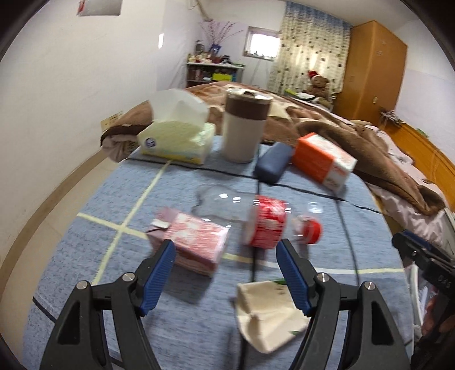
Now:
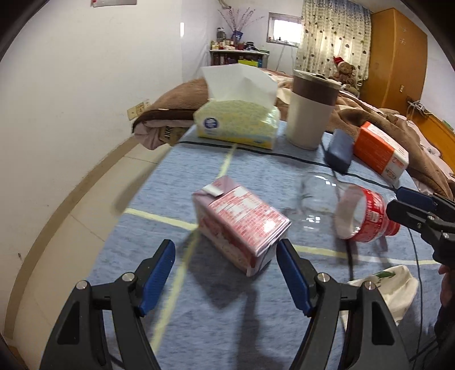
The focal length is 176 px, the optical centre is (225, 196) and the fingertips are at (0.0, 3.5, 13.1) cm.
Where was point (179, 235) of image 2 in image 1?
[108, 232]
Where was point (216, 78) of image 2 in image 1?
[158, 101]
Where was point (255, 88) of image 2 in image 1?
[190, 110]
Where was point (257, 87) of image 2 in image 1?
[191, 109]
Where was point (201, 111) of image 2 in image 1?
[143, 132]
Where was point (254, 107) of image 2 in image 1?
[187, 127]
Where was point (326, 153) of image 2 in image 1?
[256, 165]
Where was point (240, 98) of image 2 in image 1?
[177, 119]
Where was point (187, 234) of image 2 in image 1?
[113, 232]
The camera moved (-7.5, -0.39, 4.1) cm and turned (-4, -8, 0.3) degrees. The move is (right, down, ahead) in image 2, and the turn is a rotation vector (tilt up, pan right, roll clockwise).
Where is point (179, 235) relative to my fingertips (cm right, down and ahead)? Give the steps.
Match in image 1: (108, 232)
Lens distortion: too large to triangulate
Depth ≈ 16.2 cm
Right of the camera ≈ -4.4 cm
Down from the camera ≈ 3.7 cm
From the fingertips = (right, down, depth) − fingertips = (-4.4, 3.7, 16.2) − (0.0, 3.5, 13.1) = (-4.4, 0.2, 3.1) cm
Is that point where the fingertips would close? no
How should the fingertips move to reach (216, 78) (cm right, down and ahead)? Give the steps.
Match in image 1: (158, 101)
Lens distortion: too large to triangulate
Depth ≈ 23.8 cm
Right of the camera ≈ -1.4 cm
Down from the camera ≈ -19.2 cm
From the fingertips = (right, down, depth) − fingertips = (-1.4, -19.2, 23.8) − (0.0, 3.5, 13.1) = (-1.4, -22.7, 10.7) cm
Is that point where the fingertips would close? no
